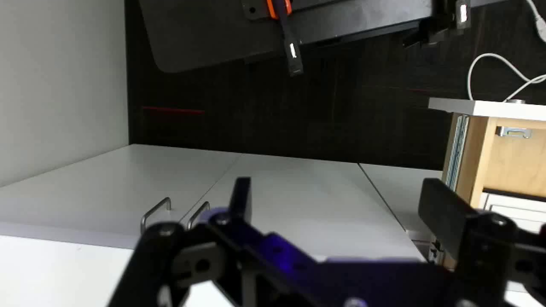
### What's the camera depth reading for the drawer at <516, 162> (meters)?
0.527

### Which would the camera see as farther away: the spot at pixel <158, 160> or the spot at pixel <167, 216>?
spot at pixel <158, 160>

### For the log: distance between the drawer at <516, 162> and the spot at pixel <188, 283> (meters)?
0.602

